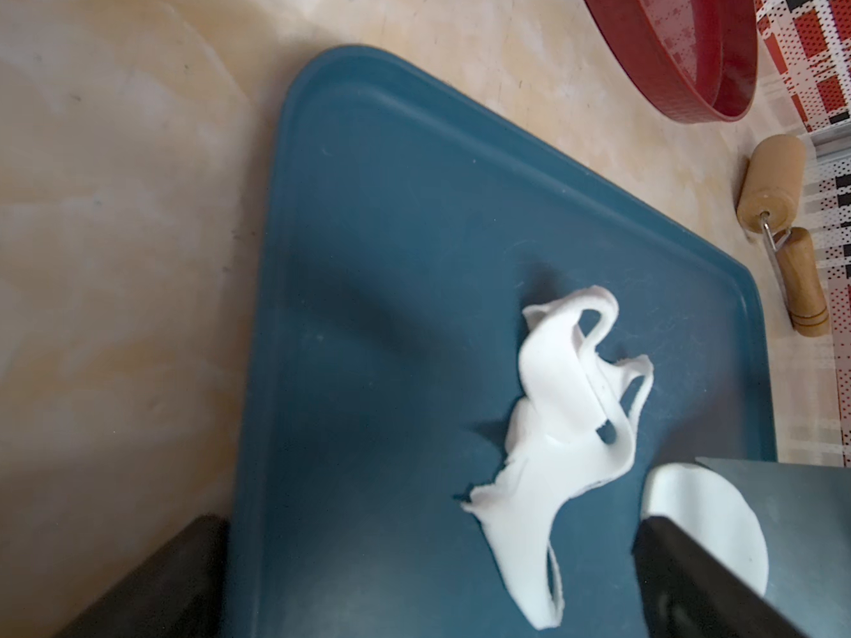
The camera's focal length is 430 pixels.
Prompt: how much further forward from the jaw tips to the dark blue plastic tray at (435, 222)
(in cm)
Response: 7.5 cm

Prompt: What lateral offset separates the dark blue plastic tray from the gripper's fingertips, in cm?
Response: 0.3 cm to the right

Prompt: Determine the vertical component, in the gripper camera image, of the dark blue plastic tray's offset from the gripper's pointing line. (in cm)
Response: 4.5 cm up

